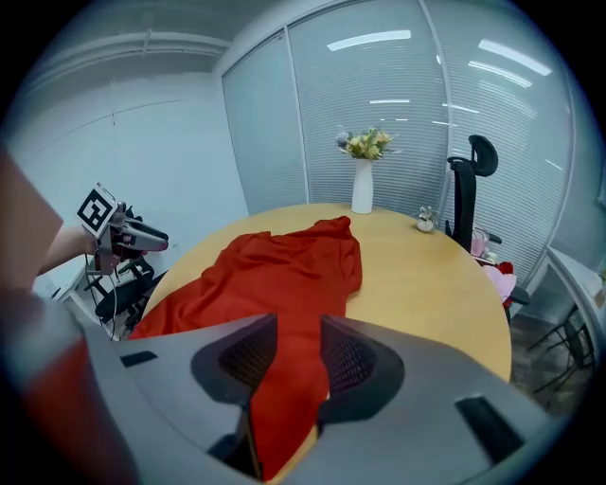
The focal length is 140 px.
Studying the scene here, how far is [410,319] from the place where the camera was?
19.4 cm

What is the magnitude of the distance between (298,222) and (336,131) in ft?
2.85

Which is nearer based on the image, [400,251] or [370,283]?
[370,283]

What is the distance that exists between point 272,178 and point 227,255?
1349mm

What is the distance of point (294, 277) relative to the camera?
31.0 centimetres

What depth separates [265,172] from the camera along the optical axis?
1.48 metres

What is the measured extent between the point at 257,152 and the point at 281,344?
1.75 m

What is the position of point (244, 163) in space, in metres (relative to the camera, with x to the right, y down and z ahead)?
(-0.691, -1.016, 1.587)

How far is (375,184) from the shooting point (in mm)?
937

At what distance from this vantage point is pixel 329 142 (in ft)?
3.18

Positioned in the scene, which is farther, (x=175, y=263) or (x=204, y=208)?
(x=204, y=208)

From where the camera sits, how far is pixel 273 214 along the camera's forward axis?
711mm

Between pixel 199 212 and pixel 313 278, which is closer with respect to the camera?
pixel 313 278

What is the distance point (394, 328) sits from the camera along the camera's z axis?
18.9 cm

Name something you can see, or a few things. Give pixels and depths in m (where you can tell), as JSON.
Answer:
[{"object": "glass wall", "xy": [379, 105]}, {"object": "black chair", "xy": [461, 204]}, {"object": "white vase", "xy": [362, 194], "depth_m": 0.574}]

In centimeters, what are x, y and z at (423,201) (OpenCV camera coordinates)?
(85.7, -29.7, 78.2)

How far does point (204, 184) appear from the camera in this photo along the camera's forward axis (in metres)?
1.50

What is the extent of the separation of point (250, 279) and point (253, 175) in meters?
1.66
